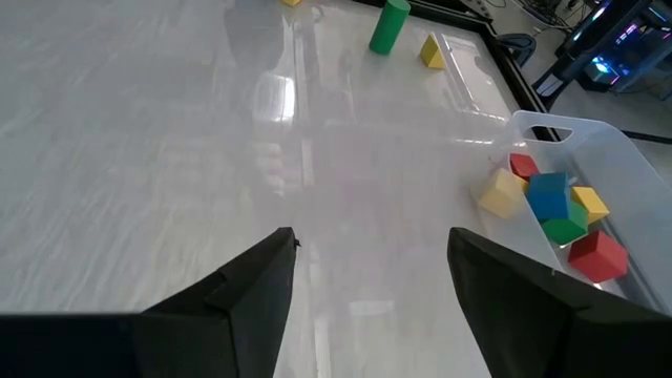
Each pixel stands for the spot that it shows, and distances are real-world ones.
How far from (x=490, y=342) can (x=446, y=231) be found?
23.8cm

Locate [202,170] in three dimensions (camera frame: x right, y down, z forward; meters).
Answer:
(-0.107, -0.015, 0.275)

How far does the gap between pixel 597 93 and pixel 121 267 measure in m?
3.315

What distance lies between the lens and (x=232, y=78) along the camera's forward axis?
34.6 centimetres

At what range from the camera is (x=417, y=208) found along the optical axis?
1.041ft

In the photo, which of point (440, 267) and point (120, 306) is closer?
point (120, 306)

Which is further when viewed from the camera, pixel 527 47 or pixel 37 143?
pixel 527 47

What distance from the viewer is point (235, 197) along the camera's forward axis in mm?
269

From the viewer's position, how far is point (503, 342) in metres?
0.077

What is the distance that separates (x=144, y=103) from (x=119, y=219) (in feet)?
0.379

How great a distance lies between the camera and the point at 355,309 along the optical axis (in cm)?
24.7

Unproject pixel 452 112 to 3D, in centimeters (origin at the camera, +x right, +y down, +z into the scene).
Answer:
(14.3, -9.4, 42.0)

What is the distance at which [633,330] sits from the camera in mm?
47

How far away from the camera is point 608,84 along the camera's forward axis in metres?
2.592

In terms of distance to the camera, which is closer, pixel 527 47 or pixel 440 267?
pixel 440 267

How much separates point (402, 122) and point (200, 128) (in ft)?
0.695

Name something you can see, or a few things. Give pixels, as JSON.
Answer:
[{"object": "clear tray", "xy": [621, 167]}]

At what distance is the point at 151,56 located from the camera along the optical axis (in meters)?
0.332
